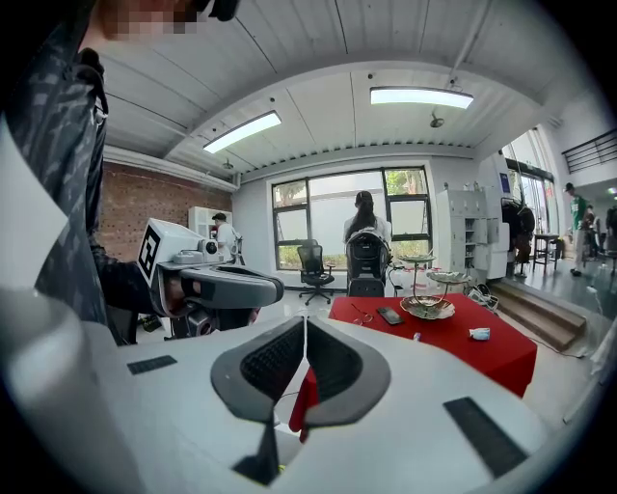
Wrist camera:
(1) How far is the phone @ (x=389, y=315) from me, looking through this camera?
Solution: 57.9 cm
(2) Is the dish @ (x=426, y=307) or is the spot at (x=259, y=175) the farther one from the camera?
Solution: the spot at (x=259, y=175)
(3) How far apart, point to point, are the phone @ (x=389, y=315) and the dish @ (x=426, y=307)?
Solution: 18.7 cm
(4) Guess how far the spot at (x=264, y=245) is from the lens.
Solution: 344.0 cm
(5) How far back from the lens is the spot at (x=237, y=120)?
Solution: 159.6 cm
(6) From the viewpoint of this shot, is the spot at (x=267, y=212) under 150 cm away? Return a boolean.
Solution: false
